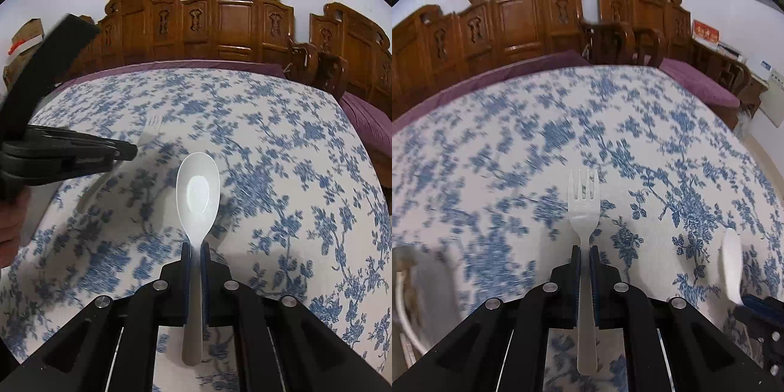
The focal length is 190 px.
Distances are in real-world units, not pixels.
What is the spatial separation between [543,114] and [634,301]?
299 millimetres

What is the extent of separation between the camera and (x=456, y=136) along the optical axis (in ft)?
0.86

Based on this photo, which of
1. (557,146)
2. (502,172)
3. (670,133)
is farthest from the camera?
(670,133)

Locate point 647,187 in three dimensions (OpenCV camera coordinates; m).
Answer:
(0.070, -0.011, 0.211)

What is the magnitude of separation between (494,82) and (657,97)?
688mm

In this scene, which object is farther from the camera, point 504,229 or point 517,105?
point 517,105

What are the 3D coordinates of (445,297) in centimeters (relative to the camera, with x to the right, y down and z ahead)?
(-15.0, 10.4, 12.9)

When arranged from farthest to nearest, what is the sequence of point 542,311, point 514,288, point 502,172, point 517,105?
point 517,105 → point 502,172 → point 514,288 → point 542,311

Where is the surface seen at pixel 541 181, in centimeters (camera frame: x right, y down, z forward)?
(-5.4, -1.6, 21.0)

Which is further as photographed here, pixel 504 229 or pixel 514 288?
pixel 504 229

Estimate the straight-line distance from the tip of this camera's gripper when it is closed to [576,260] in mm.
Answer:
27

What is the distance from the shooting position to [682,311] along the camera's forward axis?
0.189 ft

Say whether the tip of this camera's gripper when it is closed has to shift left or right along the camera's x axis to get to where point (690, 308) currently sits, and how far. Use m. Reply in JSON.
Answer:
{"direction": "right", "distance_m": 0.046}

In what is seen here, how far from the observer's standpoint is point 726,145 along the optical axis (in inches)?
10.78

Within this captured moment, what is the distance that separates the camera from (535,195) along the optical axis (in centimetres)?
20.1

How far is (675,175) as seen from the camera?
0.733 feet

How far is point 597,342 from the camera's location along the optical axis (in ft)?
0.41

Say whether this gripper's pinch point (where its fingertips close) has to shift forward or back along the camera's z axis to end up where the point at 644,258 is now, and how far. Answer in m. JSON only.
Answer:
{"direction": "forward", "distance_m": 0.038}

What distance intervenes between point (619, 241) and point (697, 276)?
0.09m

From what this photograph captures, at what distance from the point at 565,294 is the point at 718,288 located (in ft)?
0.58

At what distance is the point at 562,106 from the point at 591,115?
0.193 ft

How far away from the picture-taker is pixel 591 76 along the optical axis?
379 millimetres

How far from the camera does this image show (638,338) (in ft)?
0.16

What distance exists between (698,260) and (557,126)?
26.0 cm

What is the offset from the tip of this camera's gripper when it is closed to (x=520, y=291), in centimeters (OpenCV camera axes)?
(-6.0, 4.6, 1.7)

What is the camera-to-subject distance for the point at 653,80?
0.40m
